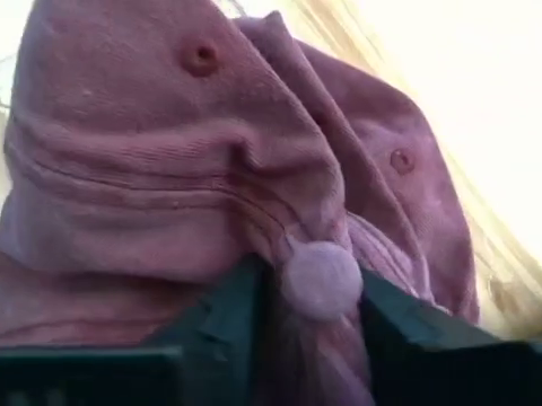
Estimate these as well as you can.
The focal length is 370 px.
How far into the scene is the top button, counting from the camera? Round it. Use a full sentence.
The distance between the camera and the top button comes out to 8 cm.
